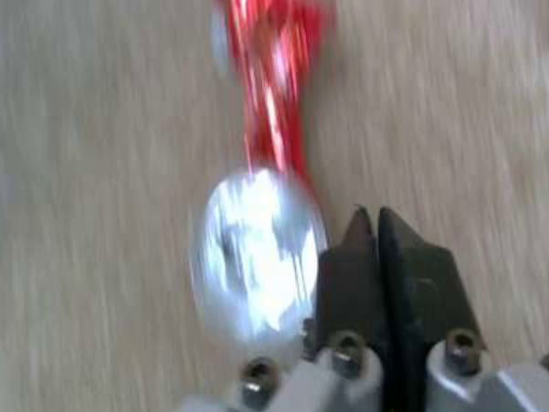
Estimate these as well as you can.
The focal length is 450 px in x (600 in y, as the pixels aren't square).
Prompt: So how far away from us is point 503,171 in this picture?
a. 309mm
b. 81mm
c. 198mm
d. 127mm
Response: c

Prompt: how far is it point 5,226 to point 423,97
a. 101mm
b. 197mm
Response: b

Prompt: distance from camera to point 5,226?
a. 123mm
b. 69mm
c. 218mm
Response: c

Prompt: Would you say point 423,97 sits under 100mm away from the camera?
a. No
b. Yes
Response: a

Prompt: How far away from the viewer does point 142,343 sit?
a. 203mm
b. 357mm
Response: a

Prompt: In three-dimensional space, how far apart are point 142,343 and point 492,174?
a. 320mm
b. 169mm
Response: b

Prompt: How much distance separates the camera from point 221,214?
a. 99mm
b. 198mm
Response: b

